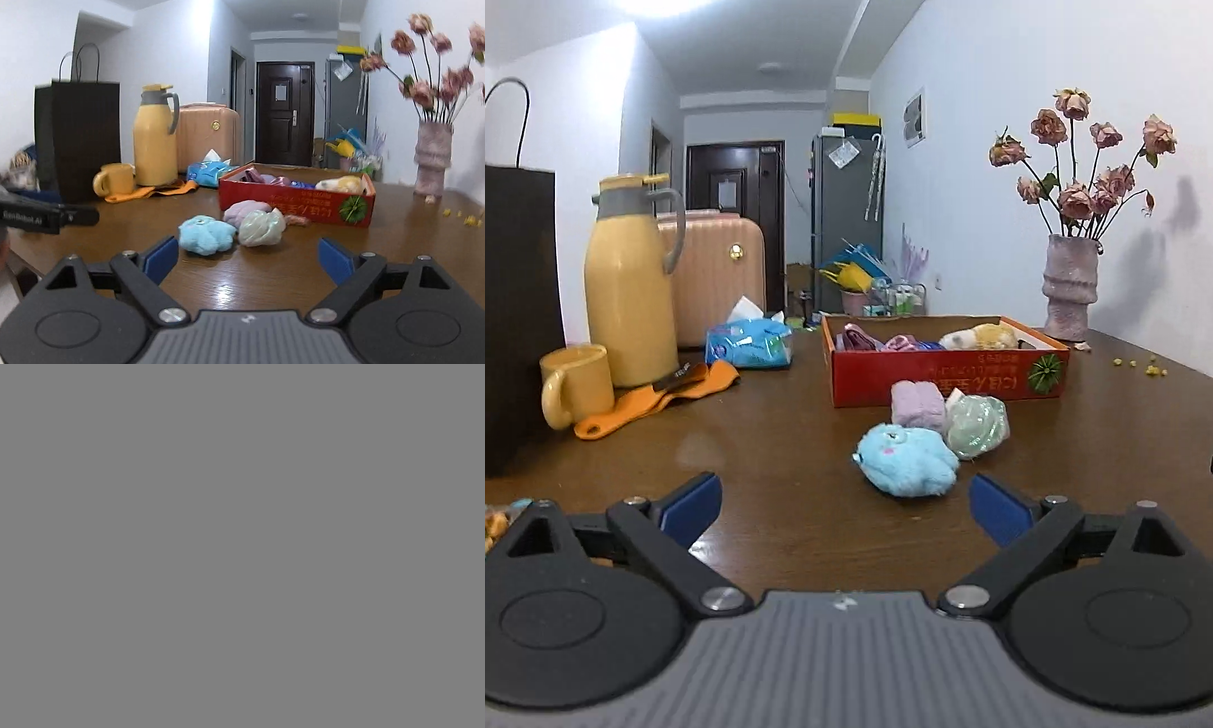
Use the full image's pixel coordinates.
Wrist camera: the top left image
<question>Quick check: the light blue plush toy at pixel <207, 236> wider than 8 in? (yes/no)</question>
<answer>no</answer>
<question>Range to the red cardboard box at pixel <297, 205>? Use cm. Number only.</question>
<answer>50.2</answer>
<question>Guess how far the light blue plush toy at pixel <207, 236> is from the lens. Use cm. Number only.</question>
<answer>37.5</answer>
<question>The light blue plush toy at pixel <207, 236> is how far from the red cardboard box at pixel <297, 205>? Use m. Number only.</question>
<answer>0.205</answer>
